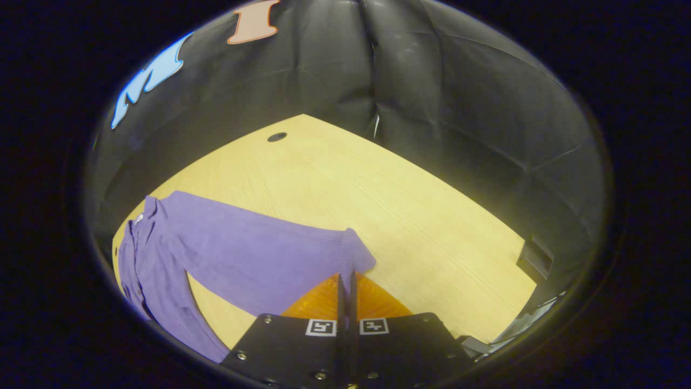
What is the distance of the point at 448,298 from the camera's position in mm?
119

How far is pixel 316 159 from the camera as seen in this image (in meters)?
0.30

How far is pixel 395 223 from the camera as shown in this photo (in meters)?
0.19

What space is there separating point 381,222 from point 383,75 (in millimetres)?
514

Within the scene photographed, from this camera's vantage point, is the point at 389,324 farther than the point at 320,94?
No

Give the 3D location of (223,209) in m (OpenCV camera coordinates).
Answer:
(-0.194, 0.018, 0.227)

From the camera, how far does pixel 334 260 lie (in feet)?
0.53

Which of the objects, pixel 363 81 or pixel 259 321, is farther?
pixel 363 81

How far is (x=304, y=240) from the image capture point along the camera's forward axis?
0.600ft

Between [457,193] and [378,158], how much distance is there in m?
0.15

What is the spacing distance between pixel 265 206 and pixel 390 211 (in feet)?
0.56

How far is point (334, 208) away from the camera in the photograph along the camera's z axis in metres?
0.22

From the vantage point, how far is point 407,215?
0.20 metres

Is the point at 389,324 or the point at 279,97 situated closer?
the point at 389,324

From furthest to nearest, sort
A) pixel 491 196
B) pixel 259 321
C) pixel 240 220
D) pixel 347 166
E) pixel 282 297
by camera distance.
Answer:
pixel 491 196, pixel 347 166, pixel 240 220, pixel 282 297, pixel 259 321

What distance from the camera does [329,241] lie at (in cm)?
18.0

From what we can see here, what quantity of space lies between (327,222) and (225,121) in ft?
1.63

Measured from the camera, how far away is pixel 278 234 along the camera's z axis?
0.19 meters

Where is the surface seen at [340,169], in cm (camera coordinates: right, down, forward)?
(-0.8, -5.5, 27.5)

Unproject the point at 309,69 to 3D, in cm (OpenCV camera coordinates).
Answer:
(-11.5, -45.6, 38.7)

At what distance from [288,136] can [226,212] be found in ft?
0.89

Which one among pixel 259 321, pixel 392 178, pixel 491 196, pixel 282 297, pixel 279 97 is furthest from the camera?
pixel 279 97

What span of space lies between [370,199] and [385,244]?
0.07 m
